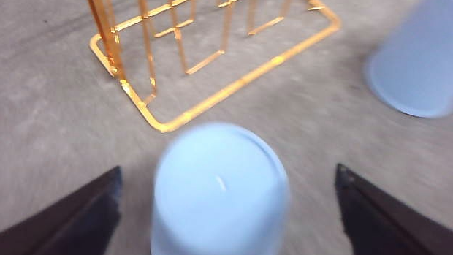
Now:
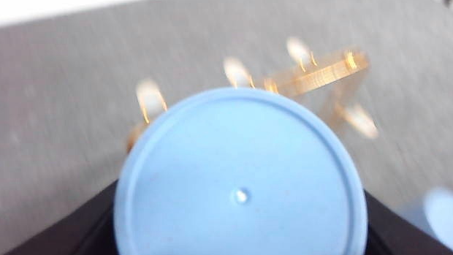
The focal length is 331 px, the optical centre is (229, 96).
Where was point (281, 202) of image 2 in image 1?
moved
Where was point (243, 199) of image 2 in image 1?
moved
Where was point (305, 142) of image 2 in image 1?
moved
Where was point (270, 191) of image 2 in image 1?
moved
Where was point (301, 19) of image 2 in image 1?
out of view
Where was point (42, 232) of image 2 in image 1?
on the gripper
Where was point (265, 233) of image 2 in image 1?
moved
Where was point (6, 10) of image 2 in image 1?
out of view
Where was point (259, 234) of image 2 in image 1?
moved
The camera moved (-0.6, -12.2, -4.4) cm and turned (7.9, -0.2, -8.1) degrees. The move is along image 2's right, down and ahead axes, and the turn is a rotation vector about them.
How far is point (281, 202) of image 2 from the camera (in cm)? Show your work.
In image 1: it moved, so can't triangulate
Estimated depth ≈ 7.7 cm
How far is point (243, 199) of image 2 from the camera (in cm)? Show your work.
In image 1: it moved, so can't triangulate
Estimated depth ≈ 7.7 cm
